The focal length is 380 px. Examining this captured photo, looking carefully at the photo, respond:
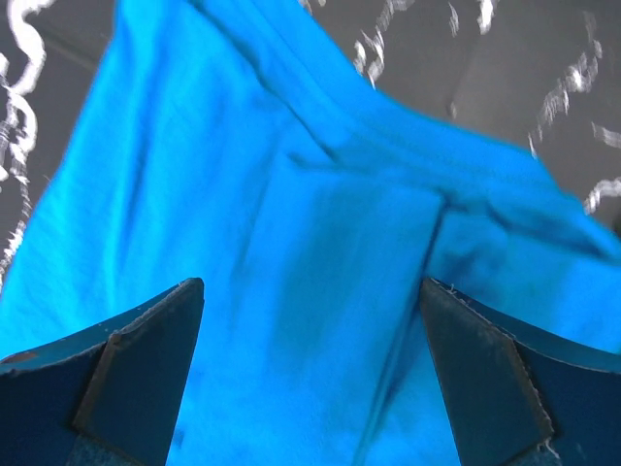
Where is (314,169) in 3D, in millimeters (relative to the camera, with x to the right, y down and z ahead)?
(0, -28, 160)

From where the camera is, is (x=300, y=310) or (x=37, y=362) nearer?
(x=37, y=362)

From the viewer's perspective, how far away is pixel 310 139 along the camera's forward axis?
16.1cm

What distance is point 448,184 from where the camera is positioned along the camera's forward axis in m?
0.15

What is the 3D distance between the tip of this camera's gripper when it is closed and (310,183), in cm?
4.3

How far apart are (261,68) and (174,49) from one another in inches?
1.69

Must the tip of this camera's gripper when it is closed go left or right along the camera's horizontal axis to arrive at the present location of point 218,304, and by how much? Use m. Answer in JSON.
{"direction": "left", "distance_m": 0.041}

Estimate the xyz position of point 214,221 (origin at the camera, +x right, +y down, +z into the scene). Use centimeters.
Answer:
(-4.4, -0.7, 16.8)

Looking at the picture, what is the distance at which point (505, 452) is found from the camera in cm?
8.5

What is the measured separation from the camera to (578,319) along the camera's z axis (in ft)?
0.48

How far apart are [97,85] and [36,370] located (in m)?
0.16

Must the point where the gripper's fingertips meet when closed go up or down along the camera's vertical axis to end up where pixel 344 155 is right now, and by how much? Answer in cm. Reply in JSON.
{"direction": "up", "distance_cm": 5.4}

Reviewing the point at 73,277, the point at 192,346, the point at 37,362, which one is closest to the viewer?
the point at 37,362

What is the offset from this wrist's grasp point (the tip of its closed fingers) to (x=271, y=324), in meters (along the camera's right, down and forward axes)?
(-0.017, 0.019, 0.016)

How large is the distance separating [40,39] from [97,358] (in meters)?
0.20

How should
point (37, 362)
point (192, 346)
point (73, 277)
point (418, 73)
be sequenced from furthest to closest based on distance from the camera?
1. point (73, 277)
2. point (418, 73)
3. point (192, 346)
4. point (37, 362)

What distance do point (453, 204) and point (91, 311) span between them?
174 millimetres

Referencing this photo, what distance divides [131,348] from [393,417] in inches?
4.39

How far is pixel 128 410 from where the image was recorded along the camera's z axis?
90 millimetres

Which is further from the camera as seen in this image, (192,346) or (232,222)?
(232,222)

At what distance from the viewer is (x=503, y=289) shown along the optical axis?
0.493ft

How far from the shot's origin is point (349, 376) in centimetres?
15.7

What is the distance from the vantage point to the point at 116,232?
0.587ft

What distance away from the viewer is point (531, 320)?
0.15 meters

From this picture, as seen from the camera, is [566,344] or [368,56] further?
[368,56]

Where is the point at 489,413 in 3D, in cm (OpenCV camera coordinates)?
(4.3, 4.3, 9.2)

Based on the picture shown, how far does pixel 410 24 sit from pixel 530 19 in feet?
0.15
